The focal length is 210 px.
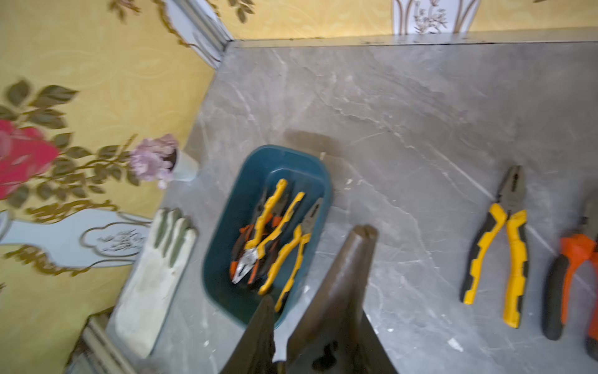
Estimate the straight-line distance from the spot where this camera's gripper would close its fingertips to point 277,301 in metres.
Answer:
0.27

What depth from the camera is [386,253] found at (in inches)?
11.91

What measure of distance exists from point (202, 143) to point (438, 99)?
1.656 feet

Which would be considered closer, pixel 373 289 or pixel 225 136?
pixel 373 289

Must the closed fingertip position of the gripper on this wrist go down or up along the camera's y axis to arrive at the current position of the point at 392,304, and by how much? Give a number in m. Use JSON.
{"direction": "down", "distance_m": 0.096}

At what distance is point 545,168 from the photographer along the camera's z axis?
0.858 ft

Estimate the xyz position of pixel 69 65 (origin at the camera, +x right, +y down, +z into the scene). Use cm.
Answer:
(-42.3, -20.5, 37.8)

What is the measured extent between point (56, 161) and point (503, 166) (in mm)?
735

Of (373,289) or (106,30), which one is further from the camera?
(106,30)

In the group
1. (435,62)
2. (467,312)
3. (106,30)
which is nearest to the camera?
(467,312)

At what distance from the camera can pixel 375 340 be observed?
0.07m

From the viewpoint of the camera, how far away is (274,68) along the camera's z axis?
496 millimetres

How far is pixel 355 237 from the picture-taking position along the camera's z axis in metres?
0.06

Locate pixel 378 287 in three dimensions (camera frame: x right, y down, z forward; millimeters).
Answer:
(103, 129, 295)

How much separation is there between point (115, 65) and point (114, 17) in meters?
0.08

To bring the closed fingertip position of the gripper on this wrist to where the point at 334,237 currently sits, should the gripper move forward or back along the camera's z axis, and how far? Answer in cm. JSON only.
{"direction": "forward", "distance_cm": 24.1}

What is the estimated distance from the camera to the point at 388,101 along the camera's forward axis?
366mm

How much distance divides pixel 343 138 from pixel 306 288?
24.4 cm

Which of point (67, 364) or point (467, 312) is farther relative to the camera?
point (67, 364)

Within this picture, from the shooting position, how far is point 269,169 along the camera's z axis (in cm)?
40.2

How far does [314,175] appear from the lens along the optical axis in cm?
37.0

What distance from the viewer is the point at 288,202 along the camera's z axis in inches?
14.80

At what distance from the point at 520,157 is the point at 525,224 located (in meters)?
0.08

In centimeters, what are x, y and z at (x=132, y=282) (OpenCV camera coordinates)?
(-38.9, 19.9, 47.3)

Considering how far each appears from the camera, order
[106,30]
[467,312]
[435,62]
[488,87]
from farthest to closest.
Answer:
1. [106,30]
2. [435,62]
3. [488,87]
4. [467,312]

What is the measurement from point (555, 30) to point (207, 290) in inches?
24.43

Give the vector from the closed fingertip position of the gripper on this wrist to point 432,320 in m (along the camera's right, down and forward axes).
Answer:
(0.159, 0.104, 0.169)
